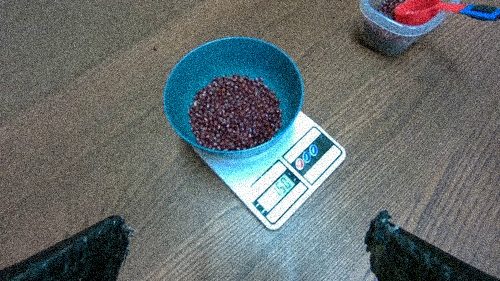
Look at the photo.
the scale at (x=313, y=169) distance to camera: 0.343 meters
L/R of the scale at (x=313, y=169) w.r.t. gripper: right
